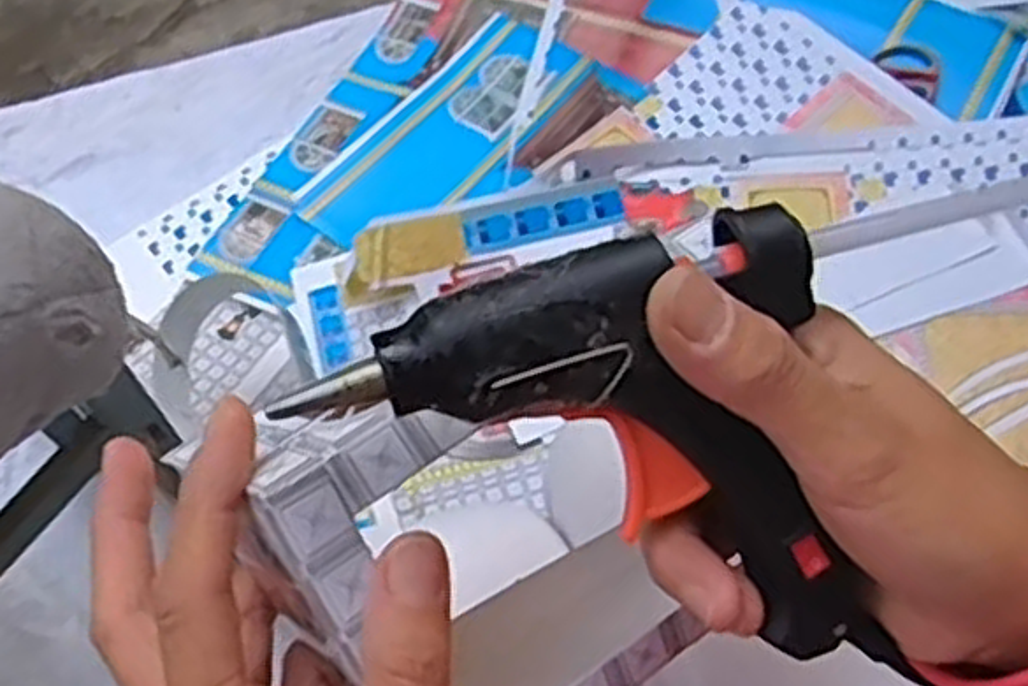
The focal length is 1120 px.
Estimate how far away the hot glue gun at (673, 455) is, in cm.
26.4
